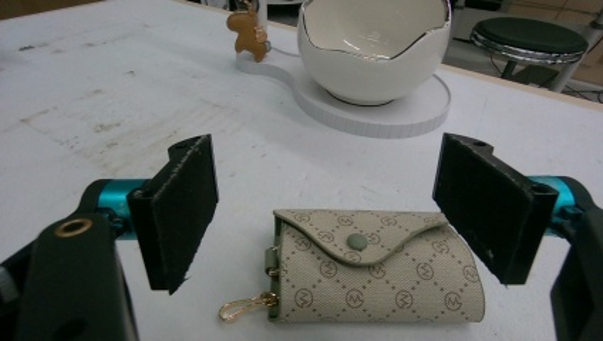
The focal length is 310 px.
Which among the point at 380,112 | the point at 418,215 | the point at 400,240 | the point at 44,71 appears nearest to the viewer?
the point at 400,240

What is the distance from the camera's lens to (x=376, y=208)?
21.8 centimetres

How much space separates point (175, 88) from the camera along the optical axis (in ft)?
1.099

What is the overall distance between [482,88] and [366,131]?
19.5cm

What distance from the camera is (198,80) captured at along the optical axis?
0.353 m

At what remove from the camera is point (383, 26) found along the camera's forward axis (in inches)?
12.78

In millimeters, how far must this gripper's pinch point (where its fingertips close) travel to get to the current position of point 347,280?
61

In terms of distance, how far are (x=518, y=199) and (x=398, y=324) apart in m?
0.111

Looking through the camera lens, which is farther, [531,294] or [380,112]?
[380,112]

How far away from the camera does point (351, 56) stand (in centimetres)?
24.4

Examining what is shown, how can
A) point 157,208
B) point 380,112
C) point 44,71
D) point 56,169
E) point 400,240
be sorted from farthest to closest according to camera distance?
point 44,71 > point 380,112 > point 56,169 > point 400,240 > point 157,208

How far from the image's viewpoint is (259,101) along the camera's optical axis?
32.2cm

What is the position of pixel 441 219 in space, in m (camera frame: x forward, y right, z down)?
(0.175, 0.080, 0.028)

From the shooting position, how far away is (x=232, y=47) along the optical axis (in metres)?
0.432

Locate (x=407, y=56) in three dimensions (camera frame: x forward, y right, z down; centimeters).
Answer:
(24.0, 8.3, -8.9)

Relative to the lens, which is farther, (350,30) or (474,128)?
(350,30)

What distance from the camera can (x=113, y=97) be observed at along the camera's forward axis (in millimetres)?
315

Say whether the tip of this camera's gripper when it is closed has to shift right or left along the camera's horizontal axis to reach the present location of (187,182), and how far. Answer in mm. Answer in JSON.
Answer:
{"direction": "left", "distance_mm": 41}

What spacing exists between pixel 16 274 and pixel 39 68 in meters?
0.411

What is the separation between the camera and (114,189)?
0.267 ft

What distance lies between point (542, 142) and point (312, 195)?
23.5 cm

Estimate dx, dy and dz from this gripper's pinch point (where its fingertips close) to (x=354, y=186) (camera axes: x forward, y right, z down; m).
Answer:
(0.121, 0.032, 0.006)

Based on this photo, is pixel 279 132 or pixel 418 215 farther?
pixel 279 132

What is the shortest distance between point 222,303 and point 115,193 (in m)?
0.104

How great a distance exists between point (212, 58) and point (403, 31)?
0.236 m

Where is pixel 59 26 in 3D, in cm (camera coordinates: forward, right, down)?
(47.2, -37.2, -22.2)

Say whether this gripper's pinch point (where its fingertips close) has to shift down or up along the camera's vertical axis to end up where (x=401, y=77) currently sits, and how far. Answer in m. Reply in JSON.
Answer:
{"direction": "up", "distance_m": 0.084}
